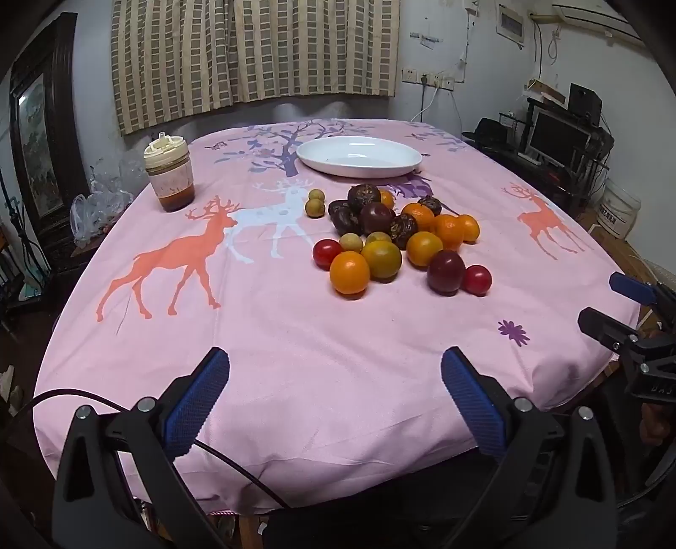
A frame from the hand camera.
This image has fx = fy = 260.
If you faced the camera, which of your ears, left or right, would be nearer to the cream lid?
right
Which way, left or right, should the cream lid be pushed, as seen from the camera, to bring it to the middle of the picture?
right
